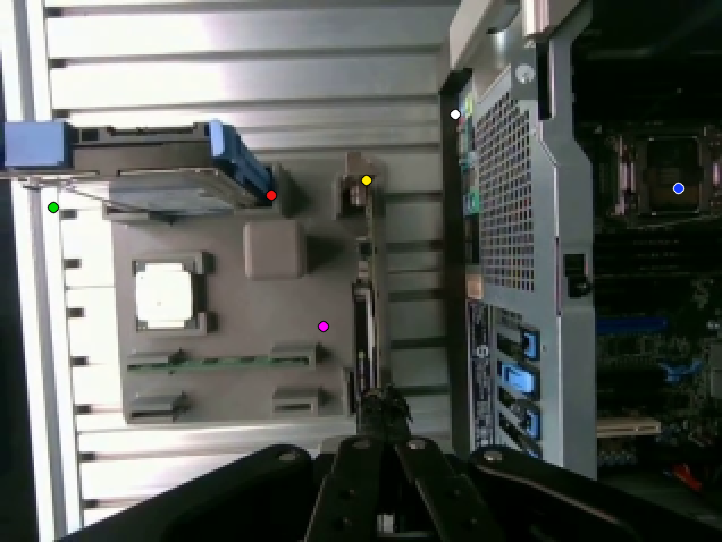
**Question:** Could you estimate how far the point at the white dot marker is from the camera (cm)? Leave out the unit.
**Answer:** 34.1

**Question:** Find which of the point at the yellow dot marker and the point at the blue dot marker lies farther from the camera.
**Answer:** point at the blue dot marker

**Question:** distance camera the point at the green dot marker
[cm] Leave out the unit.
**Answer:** 35.6

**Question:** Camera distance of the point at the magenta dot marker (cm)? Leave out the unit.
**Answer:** 36.1

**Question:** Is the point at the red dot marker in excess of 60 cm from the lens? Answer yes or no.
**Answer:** no

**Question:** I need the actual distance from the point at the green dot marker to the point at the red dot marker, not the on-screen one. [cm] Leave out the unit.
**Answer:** 18.9

